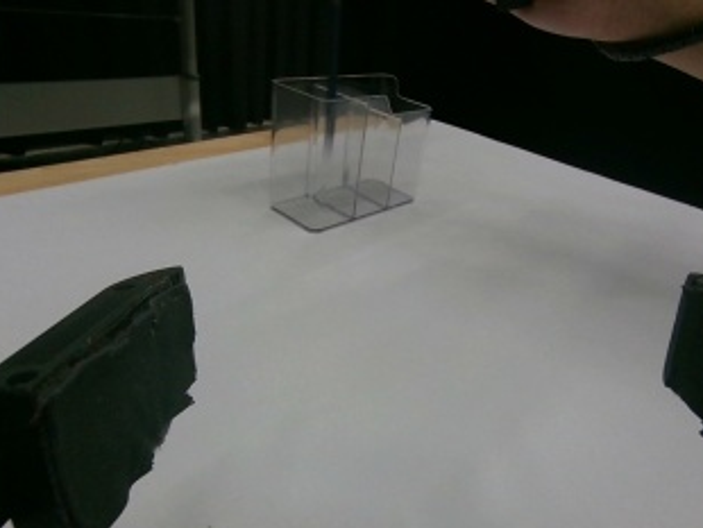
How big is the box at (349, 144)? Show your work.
Actual span ≈ 12.5 cm
Endpoints: (349, 75), (349, 223)
Span in pixels = 223 - 75 = 148 px
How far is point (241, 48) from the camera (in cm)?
223.4
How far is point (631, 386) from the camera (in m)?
0.280
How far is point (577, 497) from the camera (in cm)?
21.1
